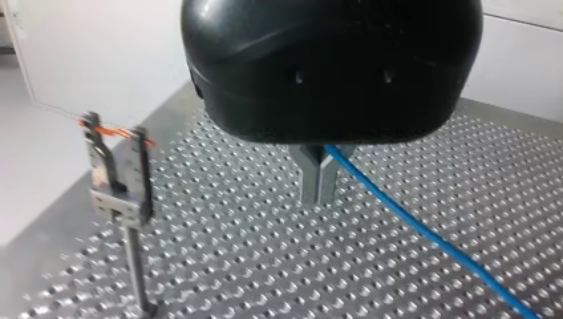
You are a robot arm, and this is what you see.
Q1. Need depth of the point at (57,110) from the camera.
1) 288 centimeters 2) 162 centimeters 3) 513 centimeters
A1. 2) 162 centimeters

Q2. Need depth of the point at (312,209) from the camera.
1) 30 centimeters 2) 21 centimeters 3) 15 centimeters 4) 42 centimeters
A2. 4) 42 centimeters

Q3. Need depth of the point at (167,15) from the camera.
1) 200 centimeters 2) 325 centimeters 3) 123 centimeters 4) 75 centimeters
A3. 3) 123 centimeters

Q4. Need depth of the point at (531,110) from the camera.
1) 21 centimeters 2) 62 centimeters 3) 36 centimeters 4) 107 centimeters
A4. 4) 107 centimeters

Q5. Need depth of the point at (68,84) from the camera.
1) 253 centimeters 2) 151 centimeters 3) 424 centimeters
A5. 2) 151 centimeters

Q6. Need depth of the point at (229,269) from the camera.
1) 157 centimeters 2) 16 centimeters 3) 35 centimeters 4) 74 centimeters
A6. 3) 35 centimeters

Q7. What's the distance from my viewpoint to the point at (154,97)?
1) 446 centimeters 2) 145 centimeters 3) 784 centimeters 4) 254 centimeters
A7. 2) 145 centimeters

